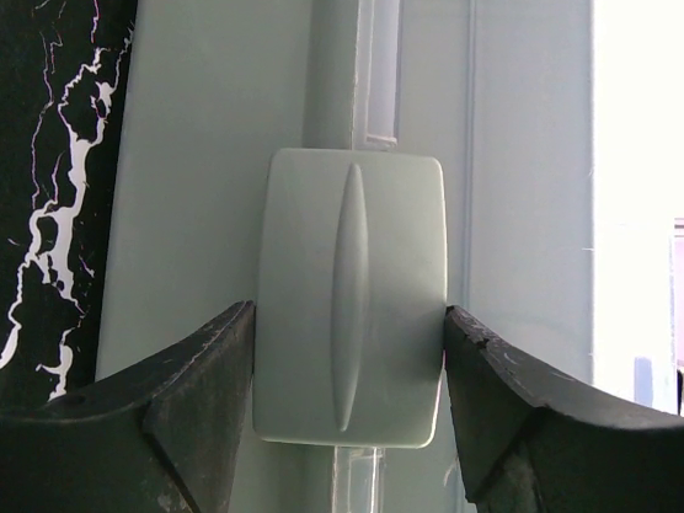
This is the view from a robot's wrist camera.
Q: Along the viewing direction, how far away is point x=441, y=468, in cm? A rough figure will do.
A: 16 centimetres
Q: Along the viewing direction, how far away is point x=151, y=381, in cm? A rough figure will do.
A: 9 centimetres
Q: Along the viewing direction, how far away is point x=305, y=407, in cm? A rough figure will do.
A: 14 centimetres
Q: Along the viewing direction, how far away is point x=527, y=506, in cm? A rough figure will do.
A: 8 centimetres
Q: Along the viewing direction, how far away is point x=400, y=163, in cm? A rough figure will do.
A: 15 centimetres
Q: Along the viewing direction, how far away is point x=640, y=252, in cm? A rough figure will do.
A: 17 centimetres
